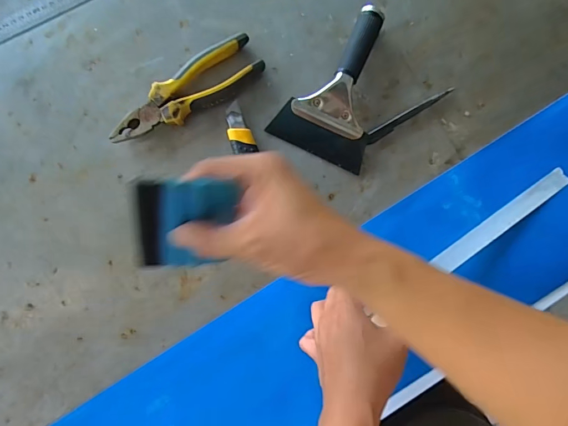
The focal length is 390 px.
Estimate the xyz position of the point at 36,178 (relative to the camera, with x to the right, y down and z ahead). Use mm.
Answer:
(-291, -40, 464)

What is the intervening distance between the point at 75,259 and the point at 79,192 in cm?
8.1

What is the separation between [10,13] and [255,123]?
1.006ft

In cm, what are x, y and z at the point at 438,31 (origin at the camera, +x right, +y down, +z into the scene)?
(18.8, -22.2, 48.1)

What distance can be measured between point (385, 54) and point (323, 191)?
0.182 metres

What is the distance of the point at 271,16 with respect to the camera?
469 millimetres

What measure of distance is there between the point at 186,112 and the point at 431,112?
0.296 meters

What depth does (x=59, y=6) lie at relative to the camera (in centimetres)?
45.9

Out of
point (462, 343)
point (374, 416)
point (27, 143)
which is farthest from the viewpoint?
point (27, 143)

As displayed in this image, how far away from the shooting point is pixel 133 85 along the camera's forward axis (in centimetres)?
46.8

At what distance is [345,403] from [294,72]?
361mm

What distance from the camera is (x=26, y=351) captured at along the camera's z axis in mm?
469

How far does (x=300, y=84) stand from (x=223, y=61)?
0.095 m

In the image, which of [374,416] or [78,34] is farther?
[78,34]

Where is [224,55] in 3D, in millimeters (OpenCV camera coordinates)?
(-68, -181, 455)

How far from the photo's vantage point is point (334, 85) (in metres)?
0.448

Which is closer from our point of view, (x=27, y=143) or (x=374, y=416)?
(x=374, y=416)

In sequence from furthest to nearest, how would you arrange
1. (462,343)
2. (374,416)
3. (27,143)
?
(27,143)
(374,416)
(462,343)

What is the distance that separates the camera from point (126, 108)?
467 mm

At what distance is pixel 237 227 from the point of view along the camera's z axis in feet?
0.883

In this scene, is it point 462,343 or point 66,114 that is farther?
point 66,114

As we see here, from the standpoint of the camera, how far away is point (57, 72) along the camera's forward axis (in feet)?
1.511

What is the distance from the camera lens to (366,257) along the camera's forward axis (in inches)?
10.14
